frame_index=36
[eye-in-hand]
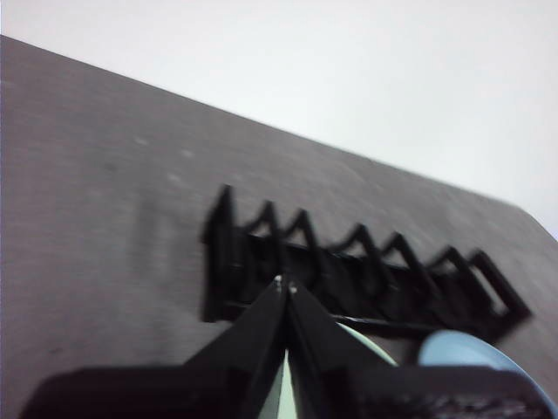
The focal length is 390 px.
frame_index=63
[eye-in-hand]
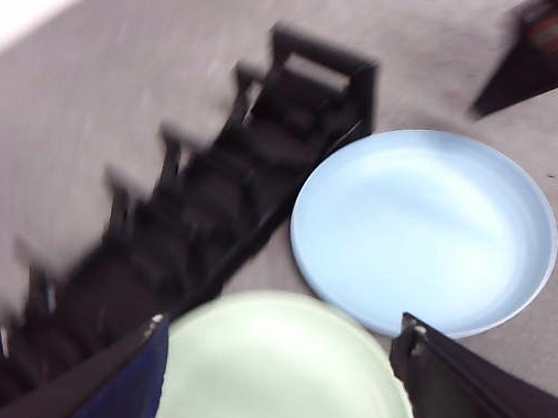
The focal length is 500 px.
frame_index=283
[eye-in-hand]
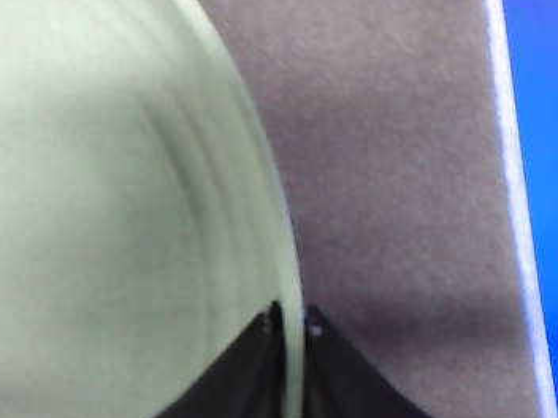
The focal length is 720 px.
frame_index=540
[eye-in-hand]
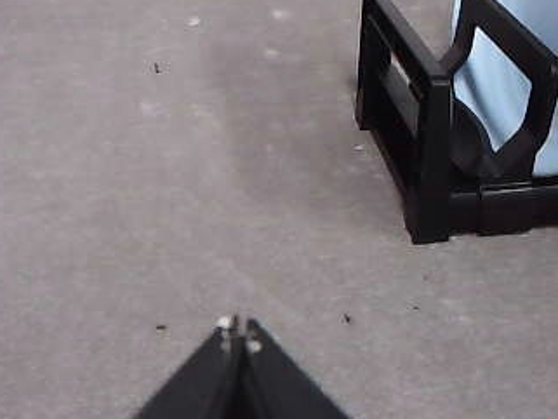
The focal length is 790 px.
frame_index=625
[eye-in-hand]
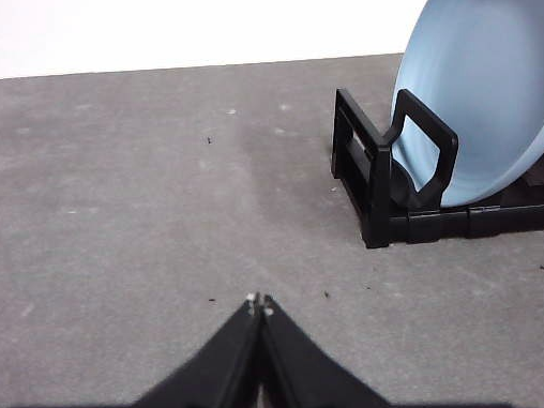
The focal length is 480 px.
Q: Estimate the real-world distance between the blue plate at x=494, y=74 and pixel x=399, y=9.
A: approx. 433 mm
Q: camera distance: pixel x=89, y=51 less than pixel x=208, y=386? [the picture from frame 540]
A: no
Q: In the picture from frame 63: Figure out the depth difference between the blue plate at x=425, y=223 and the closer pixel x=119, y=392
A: approx. 323 mm
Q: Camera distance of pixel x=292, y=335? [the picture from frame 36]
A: approx. 105 mm
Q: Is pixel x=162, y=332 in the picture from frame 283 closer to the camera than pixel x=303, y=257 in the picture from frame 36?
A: yes
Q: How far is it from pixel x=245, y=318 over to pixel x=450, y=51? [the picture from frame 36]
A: approx. 821 mm
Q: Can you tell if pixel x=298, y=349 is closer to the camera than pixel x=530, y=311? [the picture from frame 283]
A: yes
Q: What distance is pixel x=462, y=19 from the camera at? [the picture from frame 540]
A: approx. 409 mm
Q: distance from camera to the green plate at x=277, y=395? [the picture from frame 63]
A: approx. 350 mm
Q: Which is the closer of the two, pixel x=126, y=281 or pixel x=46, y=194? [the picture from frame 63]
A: pixel x=126, y=281
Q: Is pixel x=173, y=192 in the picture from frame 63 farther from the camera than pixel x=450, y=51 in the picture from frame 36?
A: no
